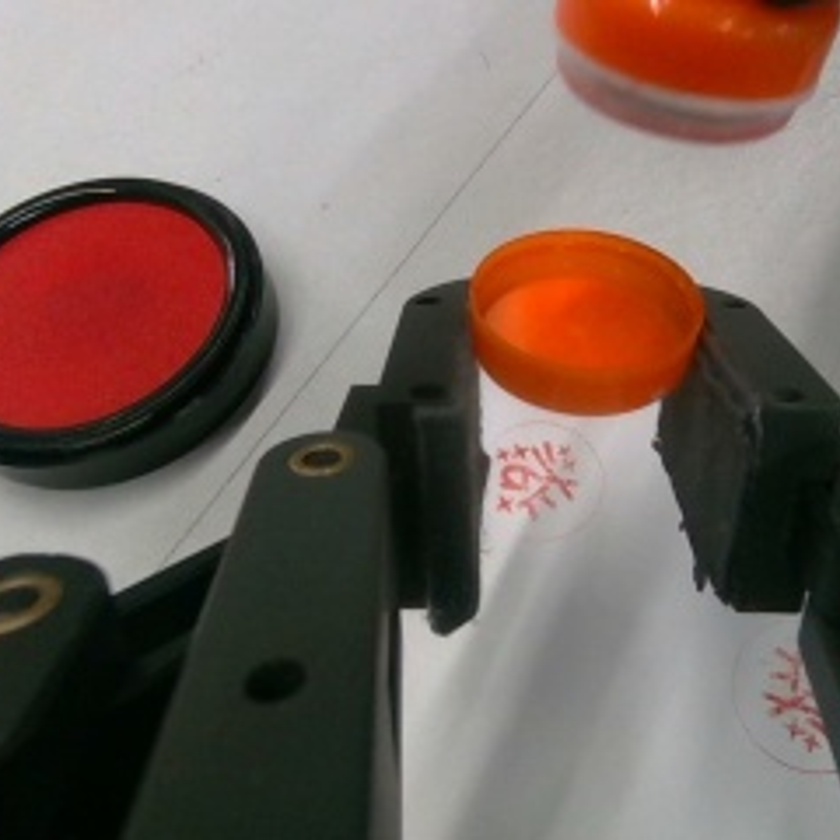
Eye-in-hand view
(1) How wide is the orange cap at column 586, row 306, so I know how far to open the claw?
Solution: Close to 0.025 m.
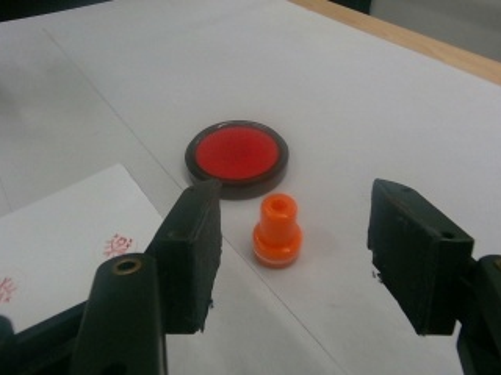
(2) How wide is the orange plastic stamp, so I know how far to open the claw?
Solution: Close to 0.023 m.
